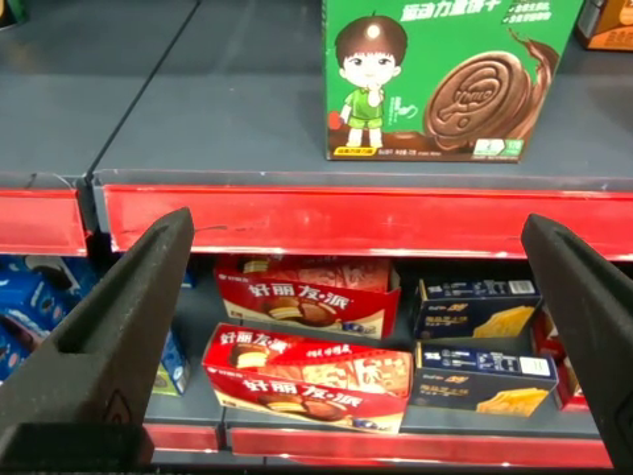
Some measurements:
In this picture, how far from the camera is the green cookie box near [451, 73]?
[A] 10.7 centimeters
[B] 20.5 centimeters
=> [B]
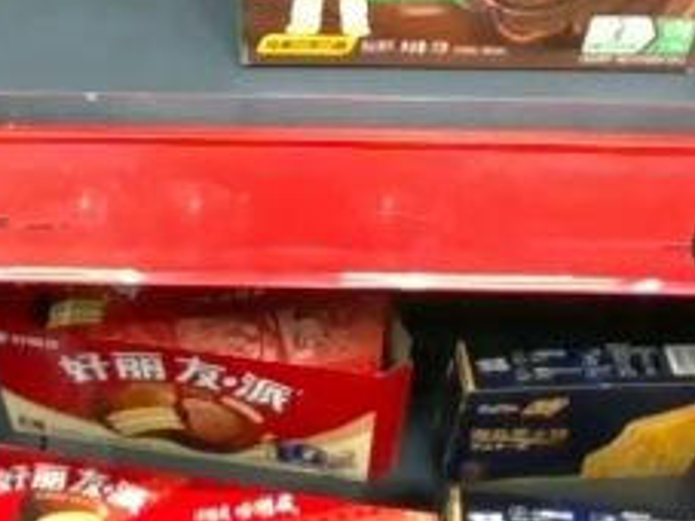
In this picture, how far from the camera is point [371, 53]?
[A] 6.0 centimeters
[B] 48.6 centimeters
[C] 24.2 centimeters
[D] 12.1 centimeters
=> [C]
